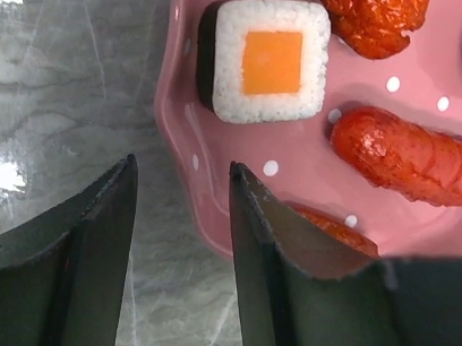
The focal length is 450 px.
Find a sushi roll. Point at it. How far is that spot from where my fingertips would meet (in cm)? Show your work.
Where the fingertips would meet: pixel (182, 170), depth ≈ 14.9 cm
Sushi roll: pixel (261, 46), depth ≈ 14.2 cm
Ahead = object depth − fingertip depth = 14.2 − 14.9 = -0.7 cm
Right of the fingertips ≈ 2.5 cm
Down from the fingertips ≈ -4.1 cm
Straight-line distance = √(ahead² + right² + down²) = √((-0.7)² + 2.5² + (-4.1)²) = 4.9 cm
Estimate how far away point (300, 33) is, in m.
0.145
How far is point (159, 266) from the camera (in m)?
0.189
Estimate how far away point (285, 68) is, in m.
0.147
